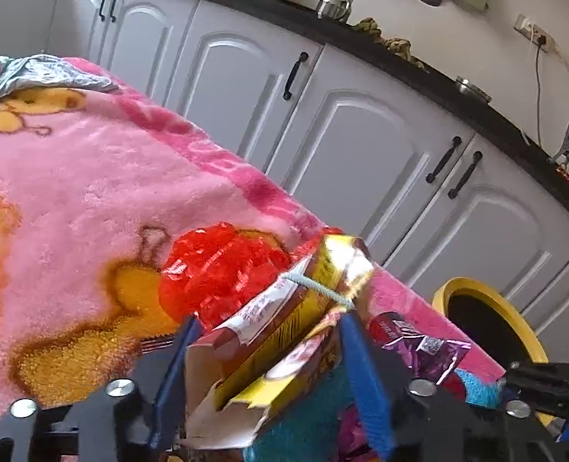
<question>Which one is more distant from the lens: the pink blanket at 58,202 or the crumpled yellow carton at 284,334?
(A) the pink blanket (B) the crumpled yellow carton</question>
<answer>A</answer>
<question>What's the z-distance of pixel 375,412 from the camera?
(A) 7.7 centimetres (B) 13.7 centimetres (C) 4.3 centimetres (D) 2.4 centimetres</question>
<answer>A</answer>
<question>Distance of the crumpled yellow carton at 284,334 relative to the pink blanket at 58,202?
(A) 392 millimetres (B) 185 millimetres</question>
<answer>B</answer>
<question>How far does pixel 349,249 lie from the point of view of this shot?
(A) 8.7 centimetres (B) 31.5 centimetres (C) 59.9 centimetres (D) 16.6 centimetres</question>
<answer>D</answer>
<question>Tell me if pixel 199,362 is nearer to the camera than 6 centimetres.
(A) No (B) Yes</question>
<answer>A</answer>
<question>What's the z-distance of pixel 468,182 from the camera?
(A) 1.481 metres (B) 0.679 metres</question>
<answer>B</answer>
